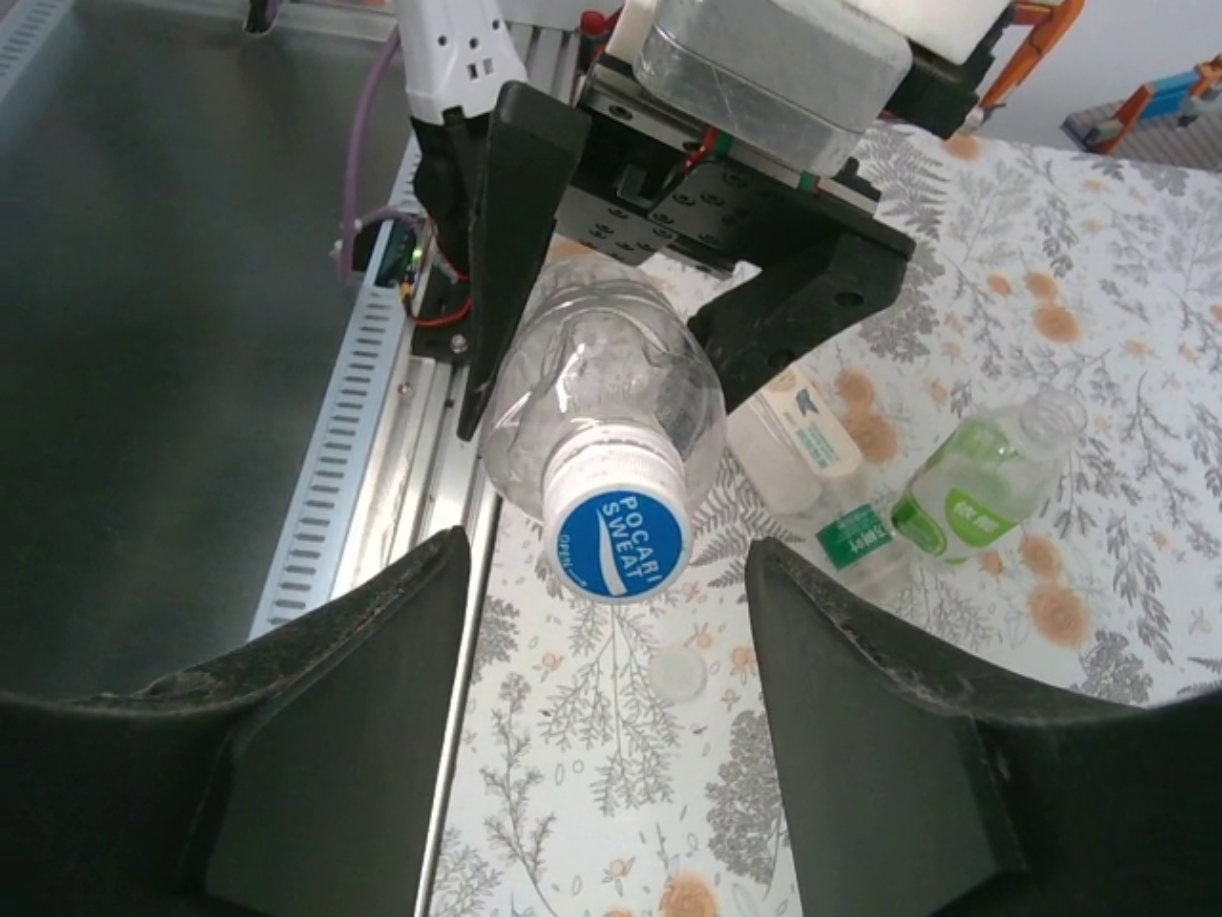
> Would you advise leaving a smaller empty area for the small pale round cap at pixel 674,669 than for the translucent green bottle at pixel 984,478 on a desk?
Yes.
> If the small pale round cap at pixel 674,669 and the translucent green bottle at pixel 984,478 exchange spots in this image, where does the translucent green bottle at pixel 984,478 sit relative to the small pale round cap at pixel 674,669, left or right?
Left.
> Which side edge of the image does the blue-topped white cap at pixel 615,532 manage to be nearer to than the translucent green bottle at pixel 984,478, left or right?
Left.
> If a gradient fades the image to black at its top edge, which of the small pale round cap at pixel 674,669 or the translucent green bottle at pixel 984,478 would be dimmed more?
The translucent green bottle.
